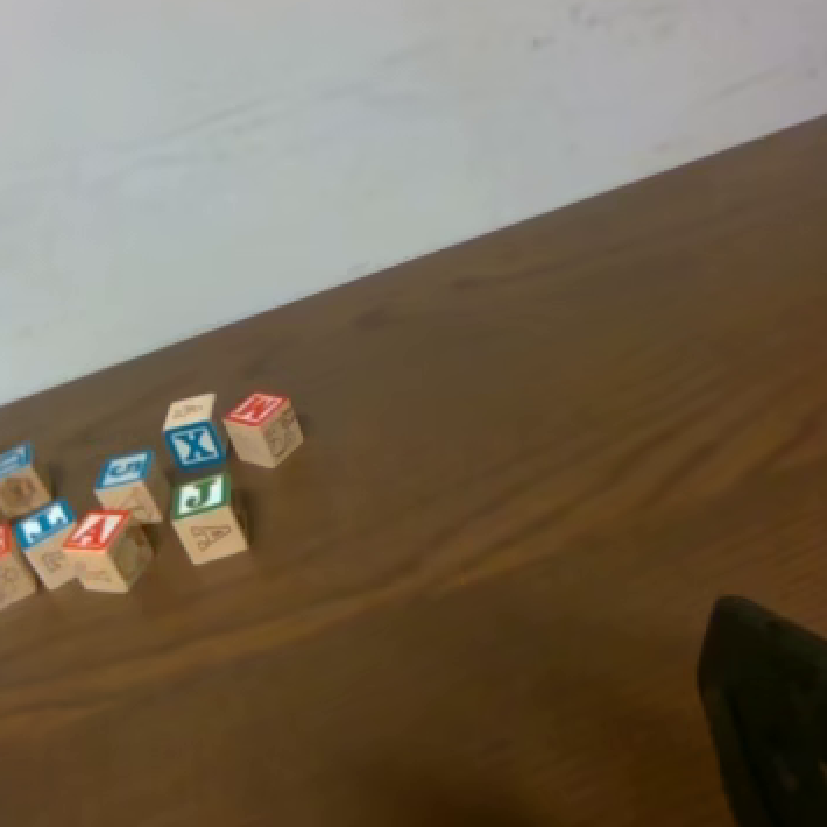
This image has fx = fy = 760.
How much more forward travel do the fingers need to be level with the block located at (110, 550)? Round it. Tell me briefly. Still 0.23 m.
Is the block located at (110, 550) on the left or right of the gripper as seen in the photo? Tell me briefly. My answer: left.
Say whether the cube located at (259, 422) is left of the gripper. True or false? true
